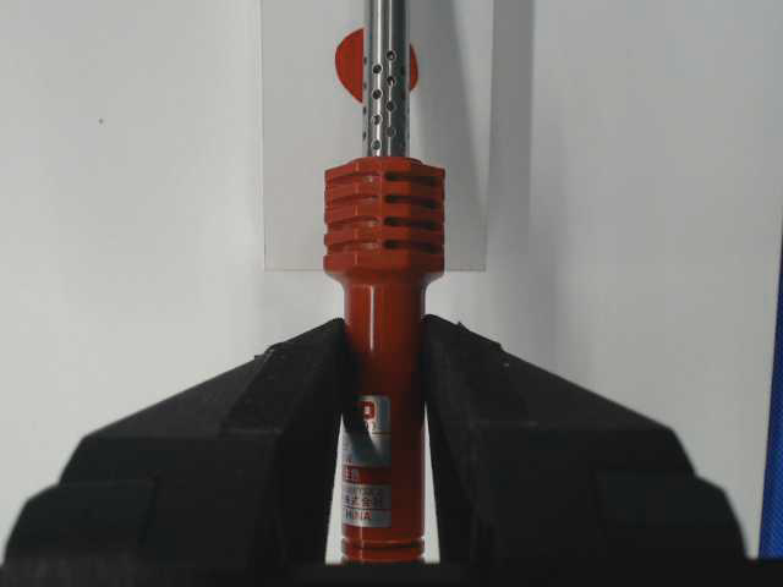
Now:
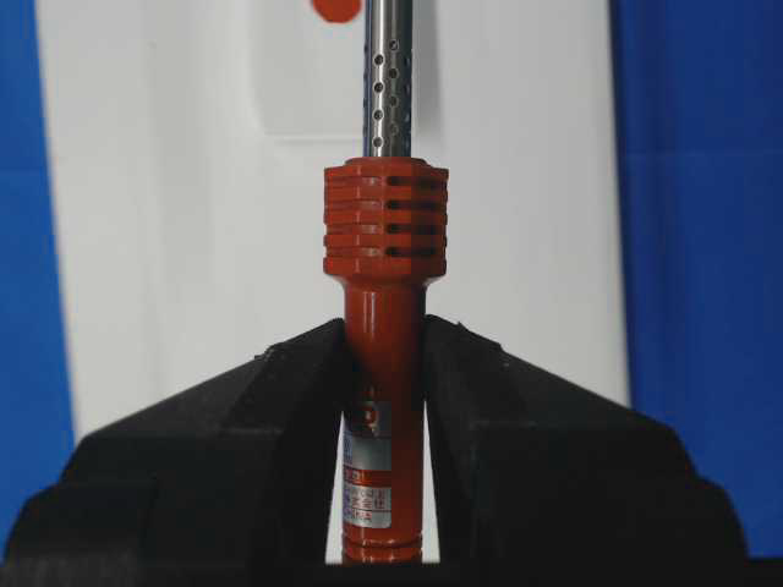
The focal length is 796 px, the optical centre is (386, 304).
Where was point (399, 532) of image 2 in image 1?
moved
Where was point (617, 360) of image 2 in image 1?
hidden
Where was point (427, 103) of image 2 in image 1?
[491, 191]
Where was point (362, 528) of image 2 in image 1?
moved
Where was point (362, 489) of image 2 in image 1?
moved
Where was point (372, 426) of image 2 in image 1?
moved
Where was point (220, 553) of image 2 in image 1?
on the gripper
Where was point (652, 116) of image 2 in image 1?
out of view
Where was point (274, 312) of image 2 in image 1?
hidden
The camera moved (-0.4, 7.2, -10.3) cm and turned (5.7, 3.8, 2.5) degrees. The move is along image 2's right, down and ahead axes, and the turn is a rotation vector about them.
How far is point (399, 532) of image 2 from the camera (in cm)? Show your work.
Same point in image 1: it moved, so can't triangulate
Depth ≈ 15.1 cm
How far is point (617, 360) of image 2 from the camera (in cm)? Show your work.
Same point in image 1: hidden, so can't triangulate
Depth ≈ 33.8 cm
